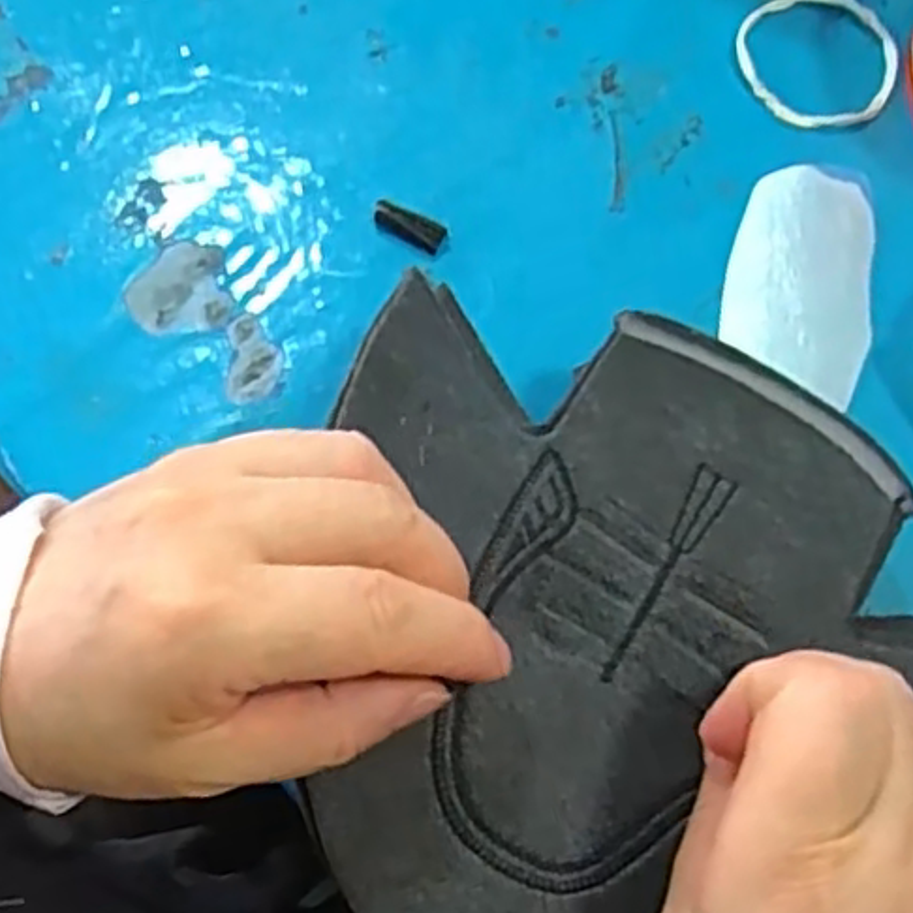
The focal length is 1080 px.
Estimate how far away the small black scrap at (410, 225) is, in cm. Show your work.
Endpoints: (374, 209), (445, 245)
Physical span ≈ 2.8 cm
Span in pixels = √((445 − 374)² + (245 − 209)²) = 80 px
Distance = focal length × physical span ÷ span in pixels = 1080 × 2.8 ÷ 80 = 37.8 cm
